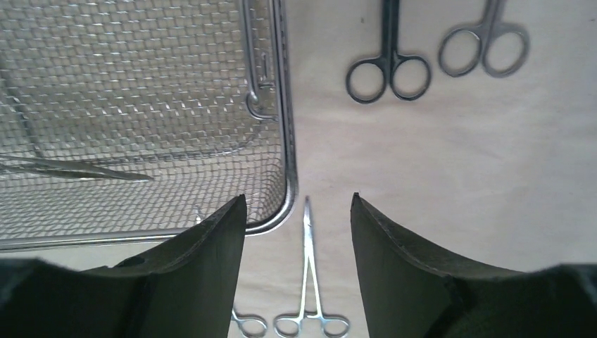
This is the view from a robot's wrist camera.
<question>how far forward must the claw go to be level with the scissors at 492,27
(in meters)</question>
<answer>0.092</answer>
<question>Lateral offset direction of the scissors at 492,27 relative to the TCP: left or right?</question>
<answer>right</answer>
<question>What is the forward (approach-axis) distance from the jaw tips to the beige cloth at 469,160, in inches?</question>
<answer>2.2</answer>
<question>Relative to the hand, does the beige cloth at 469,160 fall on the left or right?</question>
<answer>right</answer>
